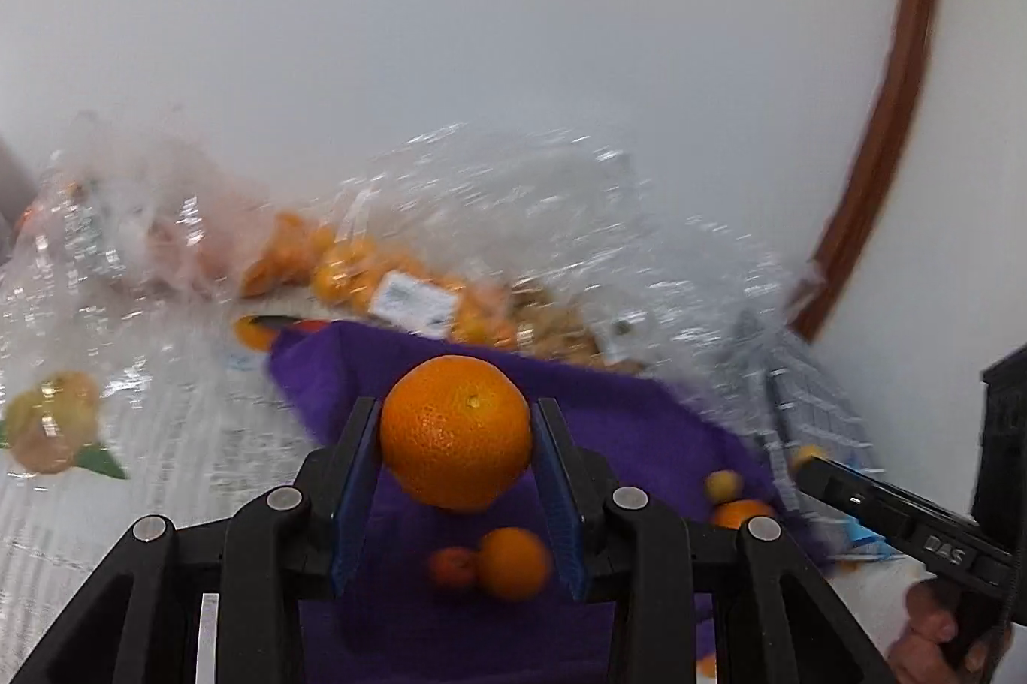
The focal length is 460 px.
Tell me if the orange at <456, 441> is wider than 0.8 inches. -> Yes
I'd like the distance from the camera to the purple towel. Give it in inches. Say it as you would aloud. -> Six inches
I'd like the distance from the camera to the orange at <456, 441>. Give it in inches. Say it as you would aloud. -> Four inches
